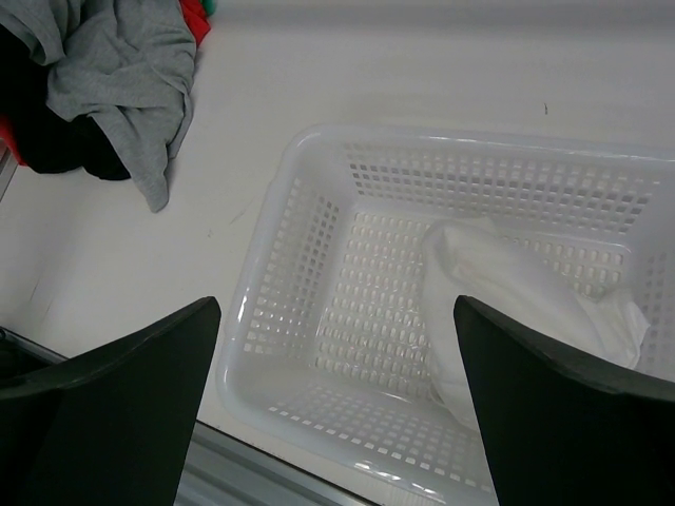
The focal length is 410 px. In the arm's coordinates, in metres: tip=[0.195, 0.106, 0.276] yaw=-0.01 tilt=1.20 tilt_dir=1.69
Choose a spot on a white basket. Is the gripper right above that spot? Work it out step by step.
White basket: pixel (264, 306)
Where the gripper would land: (422, 354)
Error right in the image ≈ -0.126 m
Error up in the image ≈ 0.039 m
Image right, in the arm's axes = (cos(yaw), sin(yaw)) = (cos(-0.01), sin(-0.01)) = (1.000, -0.010)
Image up, in the arm's axes = (-sin(yaw), cos(yaw)) = (0.010, 1.000)
Move = error right * image right + error up * image up = -0.126 * (1.000, -0.010) + 0.039 * (0.010, 1.000) = (-0.126, 0.040) m
Goal = tip + move = (0.195, 0.106) + (-0.126, 0.040) = (0.069, 0.146) m
Distance to move = sqrt((-0.126)^2 + 0.040^2) = 0.132 m
Lined up (within 0.02 m)? 0.132 >= 0.02, so no
